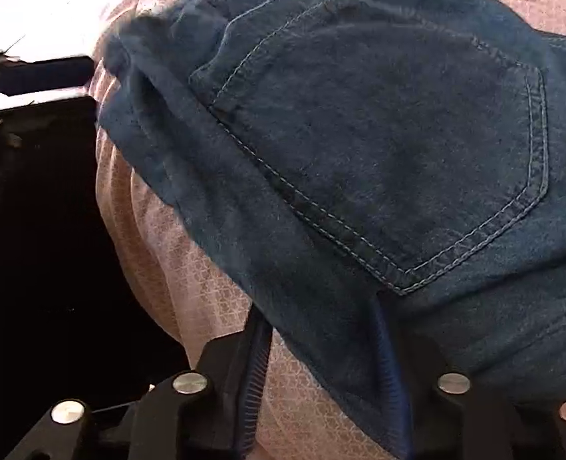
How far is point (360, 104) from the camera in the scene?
0.124 metres

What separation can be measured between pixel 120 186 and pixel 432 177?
17.5cm

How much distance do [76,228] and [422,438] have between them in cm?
23.6

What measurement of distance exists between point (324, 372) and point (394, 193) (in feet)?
0.180

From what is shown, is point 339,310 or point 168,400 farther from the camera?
point 339,310

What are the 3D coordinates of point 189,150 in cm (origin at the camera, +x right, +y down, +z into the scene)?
(-3.0, -2.5, 12.5)

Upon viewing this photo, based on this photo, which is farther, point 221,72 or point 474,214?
point 221,72

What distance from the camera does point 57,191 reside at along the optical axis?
0.234m

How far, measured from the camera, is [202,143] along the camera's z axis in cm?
12.2

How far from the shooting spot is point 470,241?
0.106 m

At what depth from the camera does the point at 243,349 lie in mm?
93

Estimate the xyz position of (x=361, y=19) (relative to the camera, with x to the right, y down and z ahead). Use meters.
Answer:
(0.028, -0.078, 0.136)

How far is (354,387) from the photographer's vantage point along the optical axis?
0.339ft

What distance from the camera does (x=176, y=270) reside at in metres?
0.184

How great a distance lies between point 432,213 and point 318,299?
0.135ft

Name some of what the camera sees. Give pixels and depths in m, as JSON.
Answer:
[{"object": "back pocket", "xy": [382, 140], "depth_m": 0.121}, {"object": "pants", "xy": [422, 140], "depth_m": 0.119}]

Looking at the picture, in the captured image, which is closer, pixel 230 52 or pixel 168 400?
pixel 168 400

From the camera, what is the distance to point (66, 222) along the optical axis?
23.4 centimetres
